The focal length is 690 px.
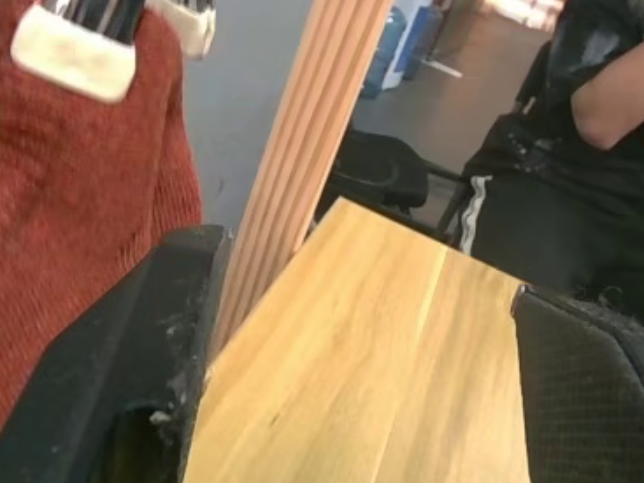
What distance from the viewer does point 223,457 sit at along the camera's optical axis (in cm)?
30.1

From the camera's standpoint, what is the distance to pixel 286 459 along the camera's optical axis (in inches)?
12.02

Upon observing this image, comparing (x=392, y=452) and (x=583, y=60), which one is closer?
(x=392, y=452)

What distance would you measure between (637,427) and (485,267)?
397 millimetres

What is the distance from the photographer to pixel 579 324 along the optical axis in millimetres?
86

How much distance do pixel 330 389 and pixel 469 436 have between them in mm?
71

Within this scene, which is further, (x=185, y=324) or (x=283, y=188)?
(x=283, y=188)

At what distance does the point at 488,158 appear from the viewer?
3.345ft

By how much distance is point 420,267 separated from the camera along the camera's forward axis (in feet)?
1.474

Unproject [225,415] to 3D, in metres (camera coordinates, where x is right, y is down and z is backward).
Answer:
(-0.045, 0.080, -0.321)

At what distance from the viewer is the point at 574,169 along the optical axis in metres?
0.976

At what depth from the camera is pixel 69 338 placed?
0.069m

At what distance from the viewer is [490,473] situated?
314mm

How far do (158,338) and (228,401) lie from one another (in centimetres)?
27.0

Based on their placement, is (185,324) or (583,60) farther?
(583,60)

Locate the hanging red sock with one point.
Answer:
(50, 223)

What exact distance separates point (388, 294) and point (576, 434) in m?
0.340

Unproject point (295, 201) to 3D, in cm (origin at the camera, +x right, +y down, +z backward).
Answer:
(-1.7, -2.7, -45.9)
